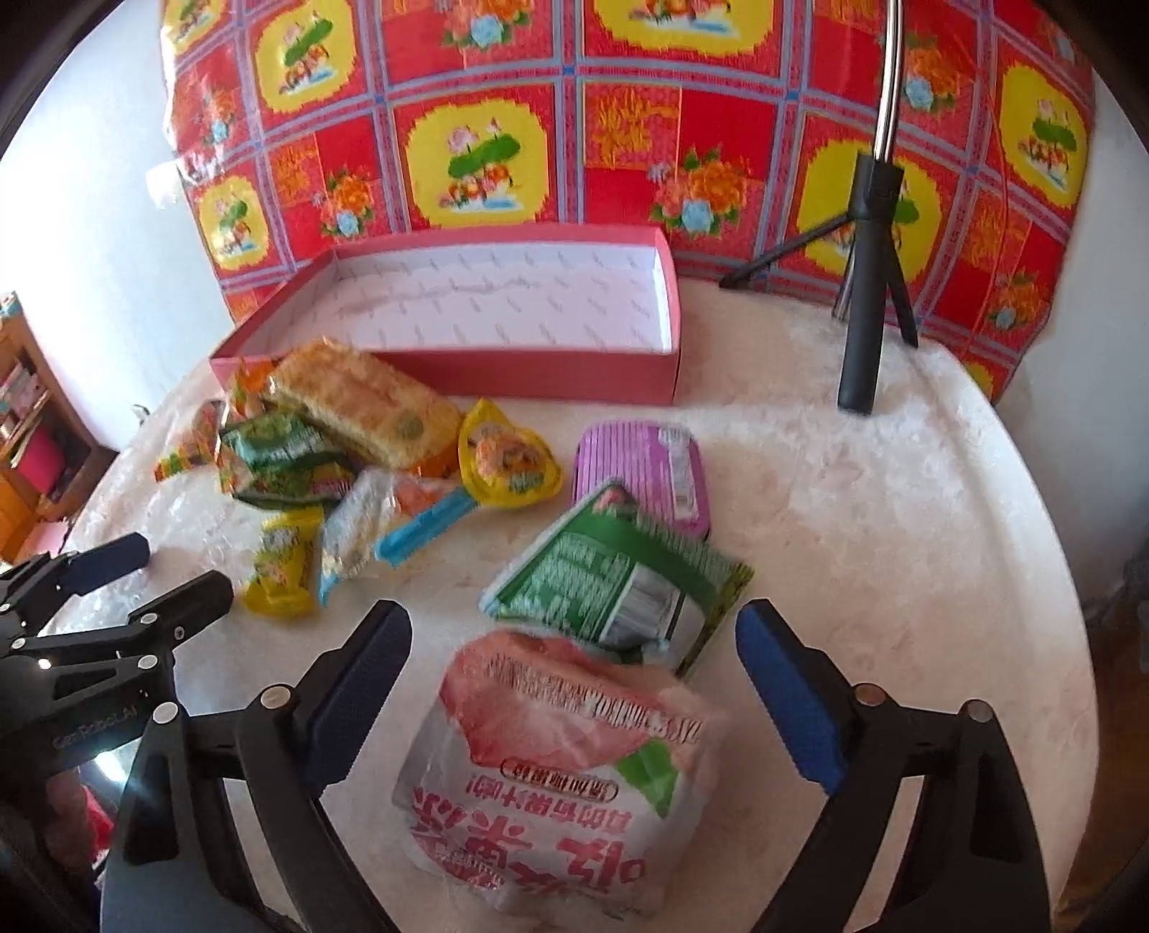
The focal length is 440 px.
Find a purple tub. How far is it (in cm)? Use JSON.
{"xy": [646, 467], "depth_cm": 15.5}
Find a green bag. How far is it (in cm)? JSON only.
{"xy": [617, 588], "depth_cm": 10.8}
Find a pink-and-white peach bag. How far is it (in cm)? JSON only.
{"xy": [566, 774], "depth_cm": 8.2}
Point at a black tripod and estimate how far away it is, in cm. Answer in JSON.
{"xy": [870, 286], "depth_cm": 18.5}
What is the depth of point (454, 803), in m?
0.078
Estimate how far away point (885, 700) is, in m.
0.061
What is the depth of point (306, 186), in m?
0.272
